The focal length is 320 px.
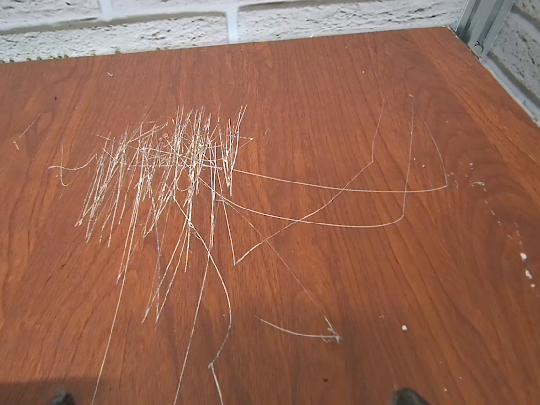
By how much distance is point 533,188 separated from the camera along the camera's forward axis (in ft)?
0.792

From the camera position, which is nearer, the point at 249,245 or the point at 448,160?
the point at 249,245

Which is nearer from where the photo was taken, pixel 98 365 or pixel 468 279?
pixel 98 365

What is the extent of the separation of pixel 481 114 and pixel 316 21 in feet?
0.673

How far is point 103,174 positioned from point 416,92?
11.01 inches

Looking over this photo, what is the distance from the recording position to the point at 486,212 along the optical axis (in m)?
0.228

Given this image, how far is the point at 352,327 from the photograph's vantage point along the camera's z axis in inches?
6.92

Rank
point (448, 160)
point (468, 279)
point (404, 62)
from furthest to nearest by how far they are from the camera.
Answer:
point (404, 62) → point (448, 160) → point (468, 279)

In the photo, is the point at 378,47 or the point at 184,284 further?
the point at 378,47

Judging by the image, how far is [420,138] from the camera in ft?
0.900

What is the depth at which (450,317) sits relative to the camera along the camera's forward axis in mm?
181

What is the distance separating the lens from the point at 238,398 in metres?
0.152

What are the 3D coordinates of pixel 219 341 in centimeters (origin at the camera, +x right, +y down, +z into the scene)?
(-2.8, 7.0, 16.9)

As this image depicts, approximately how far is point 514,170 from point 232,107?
0.732ft

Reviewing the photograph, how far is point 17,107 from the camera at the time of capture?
0.305 m

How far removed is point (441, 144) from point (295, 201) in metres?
0.128

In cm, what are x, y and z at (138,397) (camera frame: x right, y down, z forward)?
(-6.6, 9.1, 15.1)

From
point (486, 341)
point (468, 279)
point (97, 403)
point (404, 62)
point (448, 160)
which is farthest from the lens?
point (404, 62)

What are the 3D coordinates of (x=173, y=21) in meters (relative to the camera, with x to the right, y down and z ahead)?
(-0.113, -0.191, 0.377)

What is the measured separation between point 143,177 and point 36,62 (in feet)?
0.793

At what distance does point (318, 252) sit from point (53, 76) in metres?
0.332

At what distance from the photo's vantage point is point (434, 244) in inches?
8.29

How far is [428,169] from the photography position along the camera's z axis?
0.252 meters
